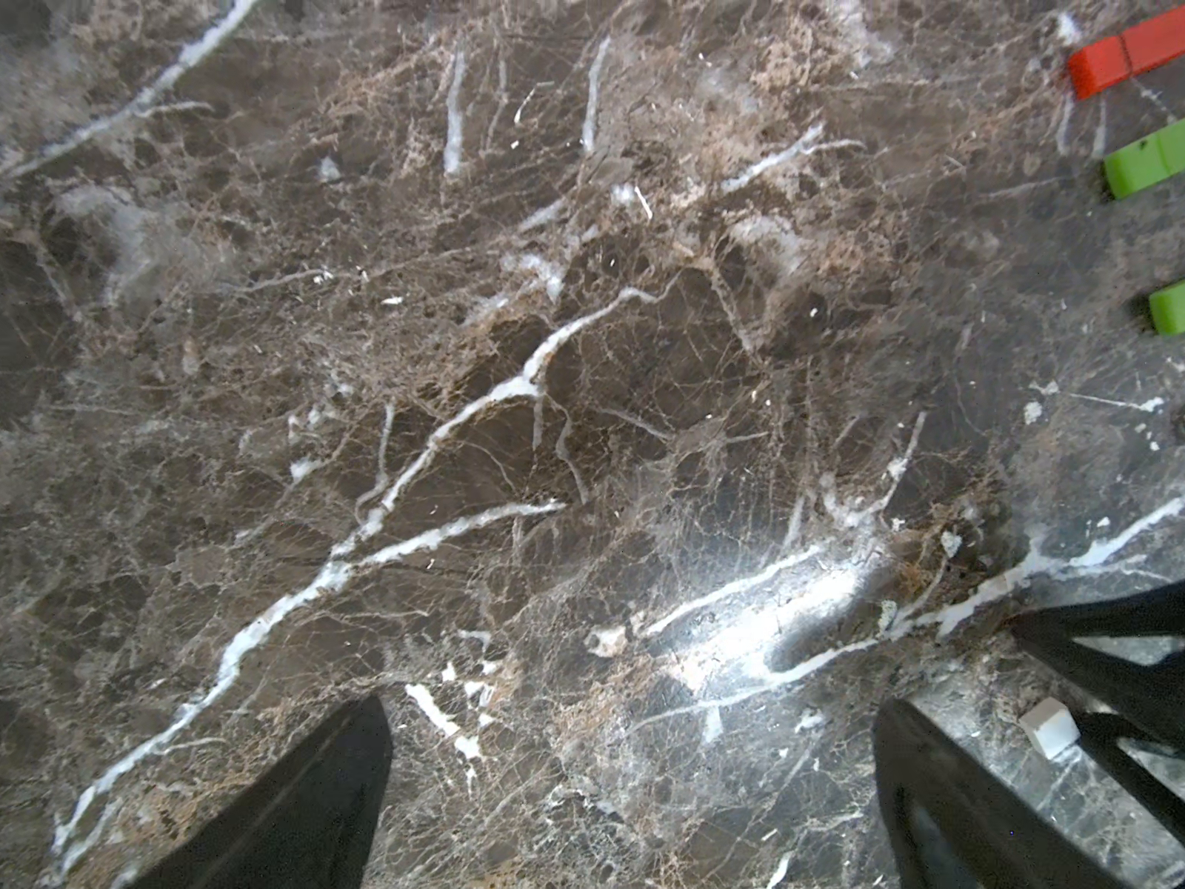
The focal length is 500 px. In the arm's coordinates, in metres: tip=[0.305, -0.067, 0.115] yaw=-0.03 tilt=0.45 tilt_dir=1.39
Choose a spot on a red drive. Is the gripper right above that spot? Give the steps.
Red drive: pixel (1138, 49)
Going straight down, the gripper lands at: (608, 572)
Gap right in the picture ≈ 0.216 m
Gap up in the picture ≈ 0.197 m
Picture right, in the arm's axes = (cos(yaw), sin(yaw)) = (cos(-0.03), sin(-0.03)) = (1.000, -0.030)
Picture up, in the arm's axes = (-sin(yaw), cos(yaw)) = (0.030, 1.000)
Move = gap right × picture right + gap up × picture up = 0.216 × (1.000, -0.030) + 0.197 × (0.030, 1.000) = (0.222, 0.191) m
New position = tip + move = (0.305, -0.067) + (0.222, 0.191) = (0.527, 0.124) m
Length of the move = √(0.222² + 0.191²) = 0.293 m
Lined up (within 0.02 m)? 0.293 ≥ 0.02, so no
